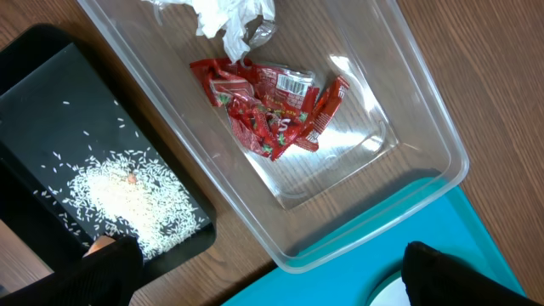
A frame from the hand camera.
Would you say the white tissue is less than 39 cm from the gripper's fingertips? (Y/N)
Y
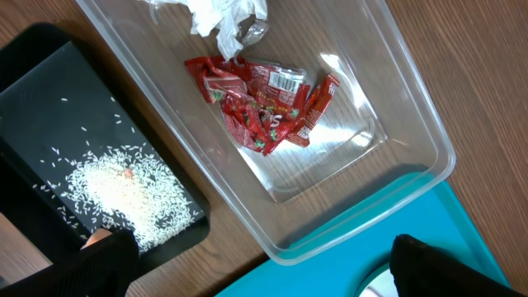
Would you say the white tissue is less than 10 cm from the gripper's fingertips? (Y/N)
N
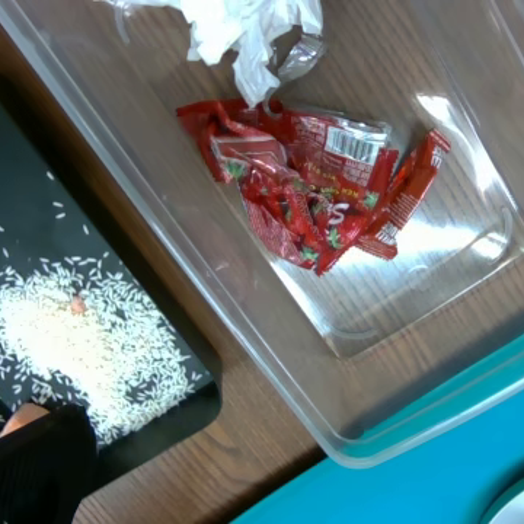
Would you say the white tissue is less than 10 cm from the gripper's fingertips? (Y/N)
N
